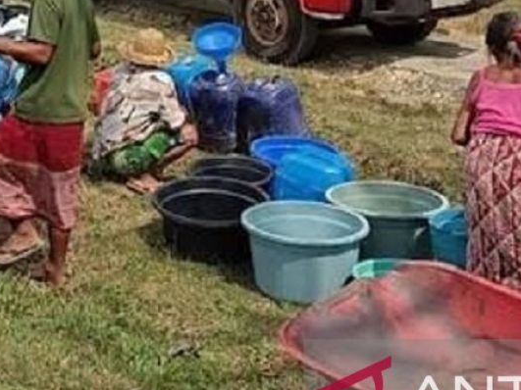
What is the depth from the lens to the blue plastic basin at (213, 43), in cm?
682.0
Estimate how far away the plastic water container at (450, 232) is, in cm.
492.2
